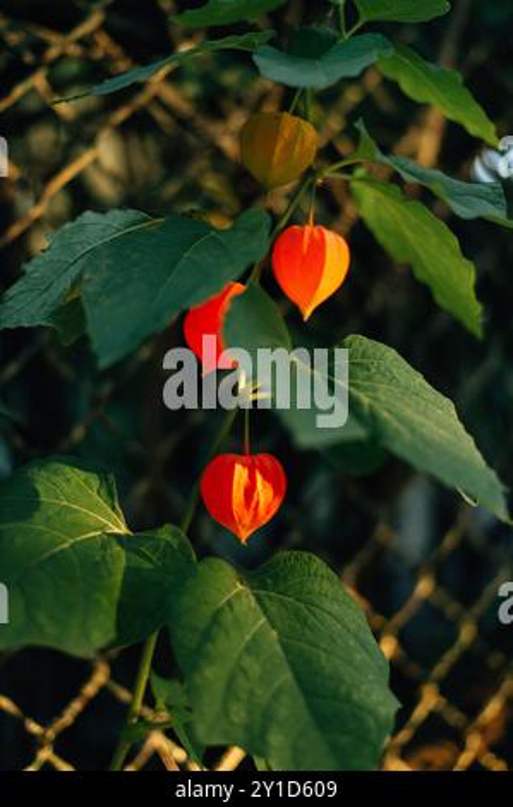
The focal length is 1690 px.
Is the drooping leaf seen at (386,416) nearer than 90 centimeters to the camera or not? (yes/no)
Yes
